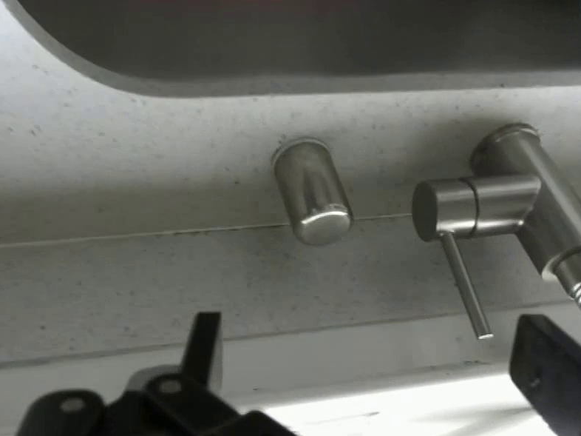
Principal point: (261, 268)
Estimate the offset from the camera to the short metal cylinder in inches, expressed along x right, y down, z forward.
1.3, -1.9, 14.3
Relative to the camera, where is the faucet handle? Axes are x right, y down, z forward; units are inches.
5.2, 0.4, 14.0
